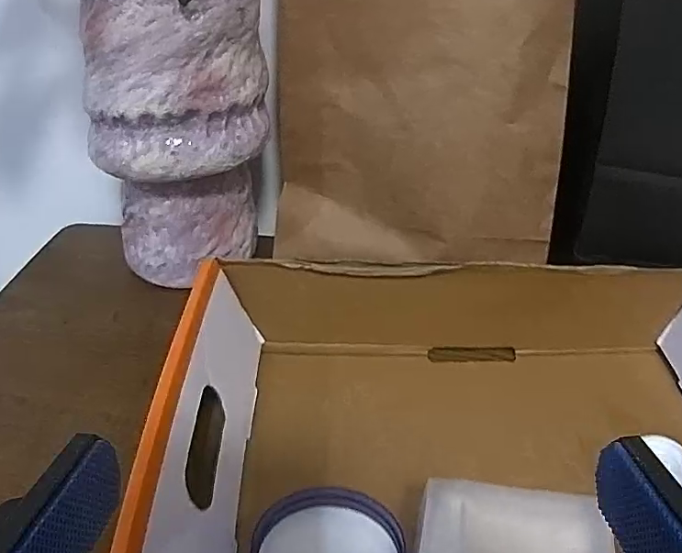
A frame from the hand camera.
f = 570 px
In terms of distance to the camera, which is greater: the surface at x=338, y=103 or the surface at x=626, y=522? the surface at x=338, y=103
In terms of distance to the camera, which is greater: the surface at x=249, y=19 or the surface at x=474, y=216? the surface at x=474, y=216
In terms of distance to the camera, which is greater: the surface at x=37, y=307 or the surface at x=326, y=481? the surface at x=37, y=307
Checking: how far is the surface at x=37, y=307 from the surface at x=326, y=481? I need it in centimeters. 26.0 cm
Using depth, how far is the surface at x=626, y=522 from the surface at x=474, y=216? I need it in centimeters. 30.5 cm
In this image, is the surface at x=560, y=87 over 15 cm away from the camera? Write 1 for yes and 0 for no. 1
